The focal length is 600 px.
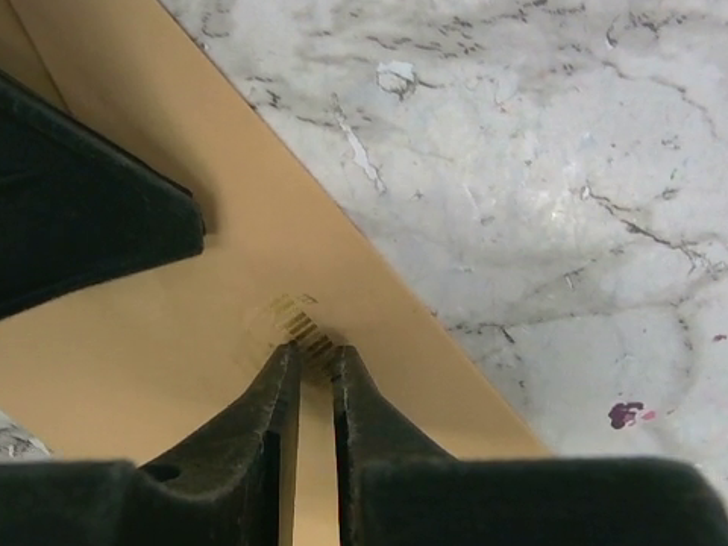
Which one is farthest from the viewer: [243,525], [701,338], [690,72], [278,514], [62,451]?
[62,451]

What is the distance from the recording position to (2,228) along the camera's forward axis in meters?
0.104

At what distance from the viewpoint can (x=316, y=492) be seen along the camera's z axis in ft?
0.556

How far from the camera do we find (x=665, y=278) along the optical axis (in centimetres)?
14.2

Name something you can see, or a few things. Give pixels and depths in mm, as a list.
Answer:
- envelope [161, 340]: 151 mm

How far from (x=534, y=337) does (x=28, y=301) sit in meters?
0.113

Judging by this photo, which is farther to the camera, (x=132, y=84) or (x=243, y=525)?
(x=132, y=84)

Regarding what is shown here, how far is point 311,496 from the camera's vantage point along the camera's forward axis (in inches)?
6.70

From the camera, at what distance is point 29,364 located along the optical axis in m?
0.156

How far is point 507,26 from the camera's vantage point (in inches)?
4.69

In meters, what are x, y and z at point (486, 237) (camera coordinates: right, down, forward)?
(0.028, -0.008, 0.138)

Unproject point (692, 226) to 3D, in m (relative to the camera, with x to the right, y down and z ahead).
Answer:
(0.074, -0.010, 0.136)

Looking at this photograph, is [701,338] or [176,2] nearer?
[176,2]

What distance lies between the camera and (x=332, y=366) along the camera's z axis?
0.495 ft

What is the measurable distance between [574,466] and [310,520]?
15.6 cm

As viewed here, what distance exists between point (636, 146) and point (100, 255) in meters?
0.114

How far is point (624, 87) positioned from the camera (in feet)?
0.405
